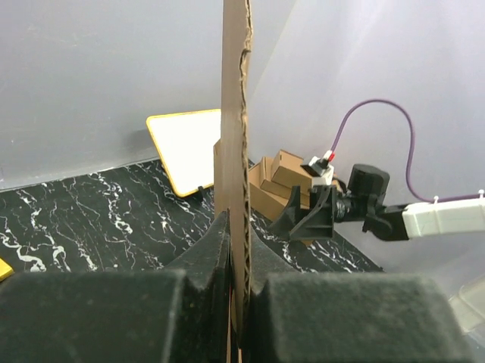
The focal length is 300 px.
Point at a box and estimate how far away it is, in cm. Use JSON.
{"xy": [289, 174], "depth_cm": 78.0}
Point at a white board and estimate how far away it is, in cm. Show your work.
Pixel: (186, 136)
Edge pixels: (182, 112), (191, 194)
Span in the image = sqrt((191 - 182)^2 + (194 - 112)^2) = 82 px
Physical span: about 22.5 cm
Depth = focal length * physical span / span in the image = 300 * 22.5 / 82 = 82.3 cm
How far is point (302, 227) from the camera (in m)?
0.543
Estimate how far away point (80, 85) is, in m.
0.590
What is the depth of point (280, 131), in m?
1.016
